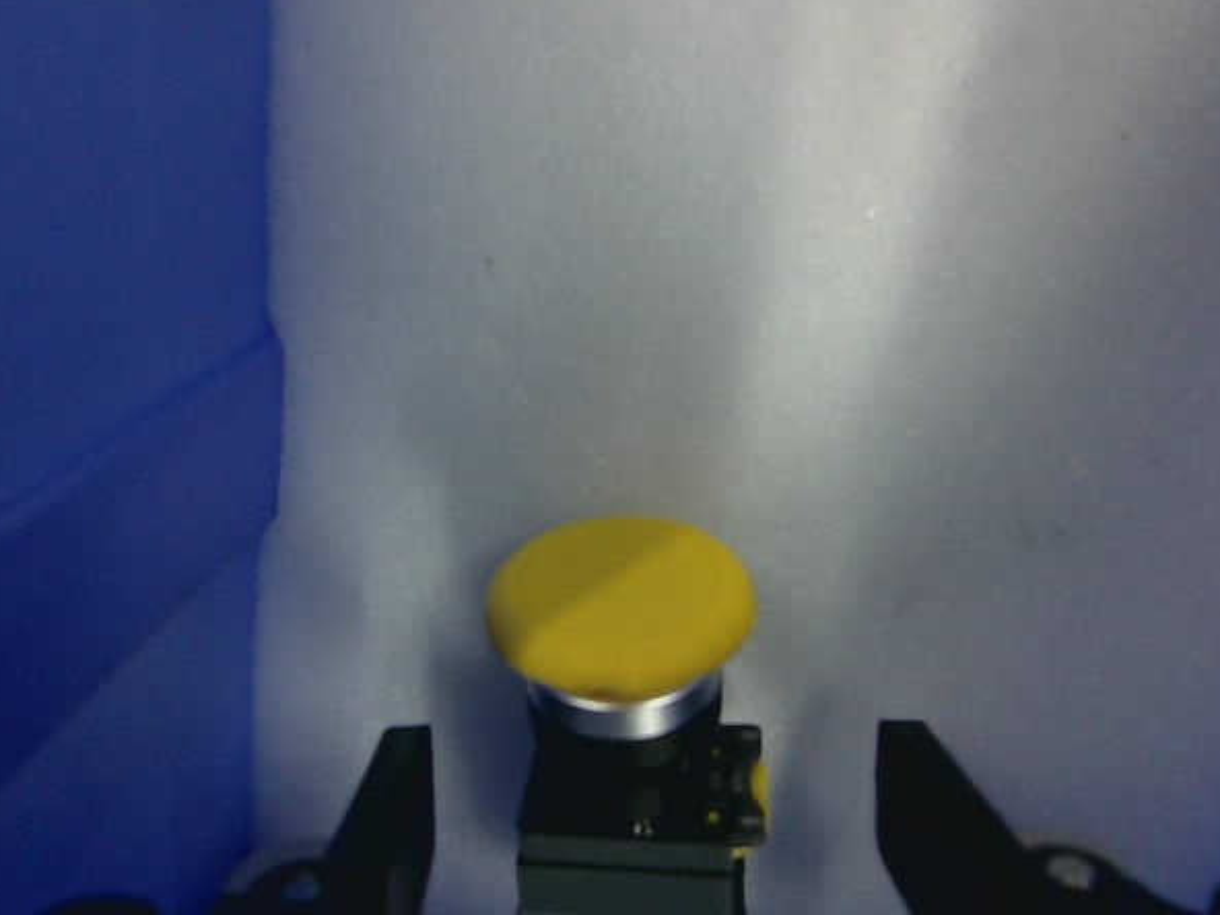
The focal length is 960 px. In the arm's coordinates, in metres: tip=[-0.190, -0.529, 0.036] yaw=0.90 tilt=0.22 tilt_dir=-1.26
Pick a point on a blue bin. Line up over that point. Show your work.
Blue bin: at (97, 363)
Where the gripper would land: (651, 765)
Error right in the image: about -0.059 m
Error up in the image: about 0.079 m
Image right, in the arm's axes = (cos(yaw), sin(yaw)) = (cos(0.90), sin(0.90)) = (0.622, 0.783)
Image up, in the arm's axes = (-sin(yaw), cos(yaw)) = (-0.783, 0.622)
Move = error right * image right + error up * image up = -0.059 * (0.622, 0.783) + 0.079 * (-0.783, 0.622) = (-0.099, 0.003) m
Target = tip + move = (-0.190, -0.529) + (-0.099, 0.003) = (-0.289, -0.526) m
Distance to move = sqrt((-0.099)^2 + 0.003^2) = 0.099 m
Lined up already (within 0.02 m)? 0.099 >= 0.02, so no
